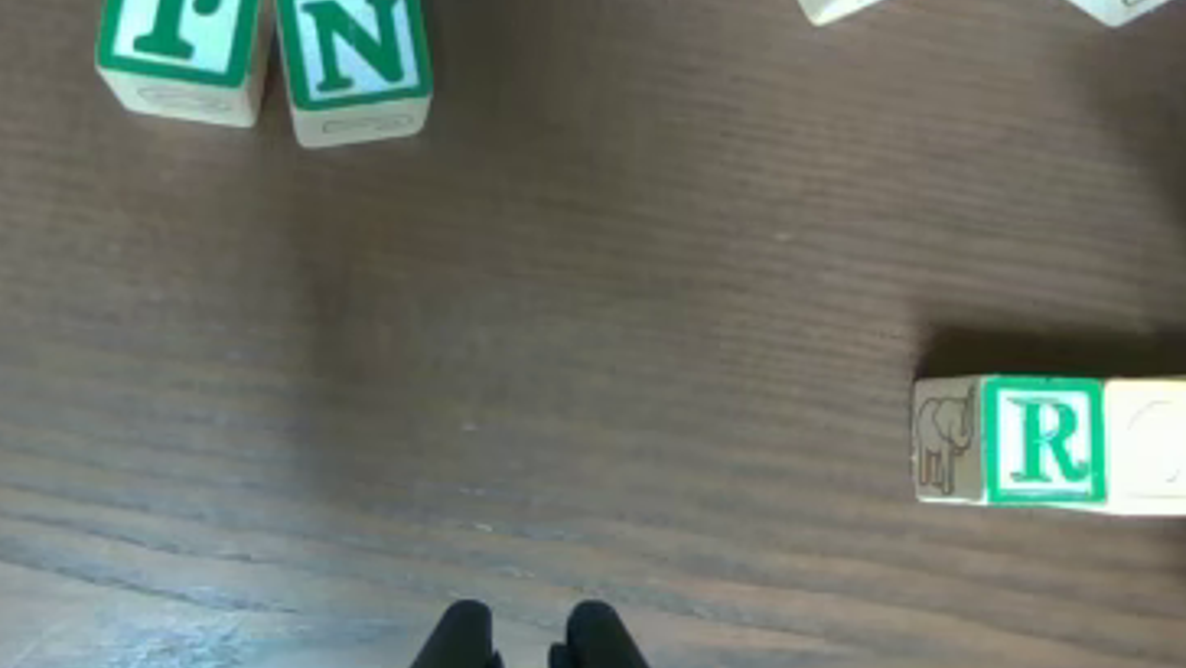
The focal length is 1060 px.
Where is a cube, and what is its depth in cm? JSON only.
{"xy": [356, 57], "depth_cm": 21.7}
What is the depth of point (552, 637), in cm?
23.9
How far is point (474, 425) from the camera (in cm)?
24.2
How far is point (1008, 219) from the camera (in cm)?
26.8
